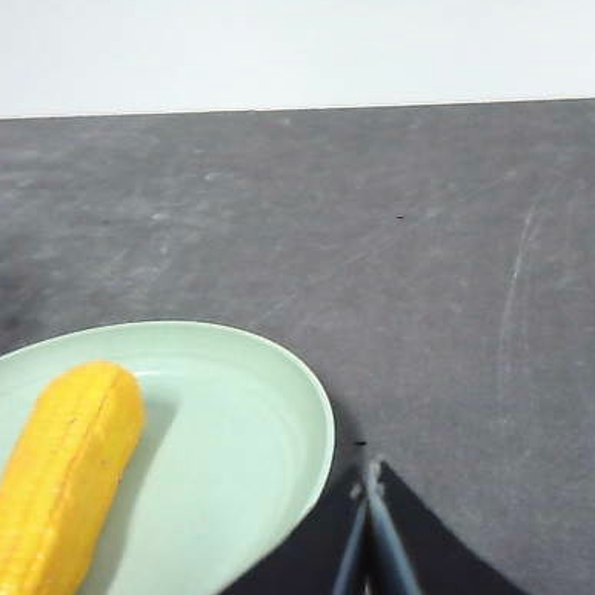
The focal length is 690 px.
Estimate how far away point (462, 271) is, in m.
0.437
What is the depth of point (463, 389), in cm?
34.0
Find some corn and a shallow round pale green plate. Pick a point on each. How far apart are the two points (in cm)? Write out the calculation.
Corn: pixel (29, 555), depth ≈ 22.6 cm
Shallow round pale green plate: pixel (228, 468), depth ≈ 30.0 cm
Gap in the image plane ≈ 5.2 cm
Depth gap = 30.0 - 22.6 = 7.4 cm
Total distance = √(gap in the image plane² + depth gap²) = √(5.2² + 7.4²) = 9.0 cm
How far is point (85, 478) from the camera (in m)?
0.260
